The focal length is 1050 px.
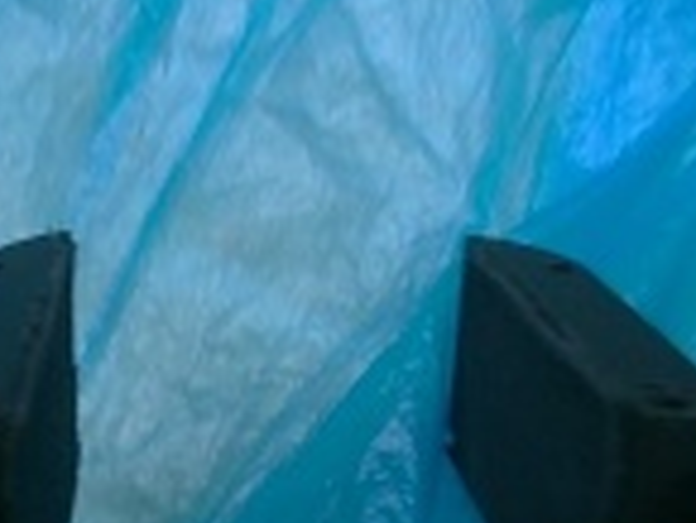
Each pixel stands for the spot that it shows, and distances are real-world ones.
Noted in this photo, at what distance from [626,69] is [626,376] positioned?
0.06 m

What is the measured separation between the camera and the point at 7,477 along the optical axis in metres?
0.07

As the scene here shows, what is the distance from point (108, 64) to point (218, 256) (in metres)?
0.03

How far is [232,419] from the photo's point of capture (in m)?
0.10

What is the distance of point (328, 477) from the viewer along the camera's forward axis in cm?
10.2

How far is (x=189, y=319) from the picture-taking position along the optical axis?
11.1cm

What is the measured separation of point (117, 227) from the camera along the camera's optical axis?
115mm

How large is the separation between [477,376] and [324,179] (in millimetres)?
33

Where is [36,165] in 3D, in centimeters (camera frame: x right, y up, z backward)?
(-3.7, 1.1, -11.8)

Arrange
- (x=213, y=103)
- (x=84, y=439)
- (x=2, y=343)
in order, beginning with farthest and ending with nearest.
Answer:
(x=213, y=103)
(x=84, y=439)
(x=2, y=343)

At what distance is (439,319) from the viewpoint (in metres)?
0.11

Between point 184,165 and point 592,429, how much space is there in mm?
61

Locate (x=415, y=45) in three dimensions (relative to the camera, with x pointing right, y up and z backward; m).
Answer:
(0.008, 0.027, -0.132)

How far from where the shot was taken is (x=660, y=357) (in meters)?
0.08

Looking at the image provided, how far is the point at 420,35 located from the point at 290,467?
0.193 ft

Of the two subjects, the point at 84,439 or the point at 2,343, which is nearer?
the point at 2,343

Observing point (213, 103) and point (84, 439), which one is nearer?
point (84, 439)

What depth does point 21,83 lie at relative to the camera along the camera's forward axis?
123 mm

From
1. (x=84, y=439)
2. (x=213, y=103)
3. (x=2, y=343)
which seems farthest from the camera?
(x=213, y=103)

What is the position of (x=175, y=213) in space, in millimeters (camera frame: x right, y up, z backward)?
(-20, 5, -117)

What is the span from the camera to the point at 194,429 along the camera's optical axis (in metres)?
0.10

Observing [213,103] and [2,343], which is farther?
[213,103]

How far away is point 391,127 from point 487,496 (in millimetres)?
48
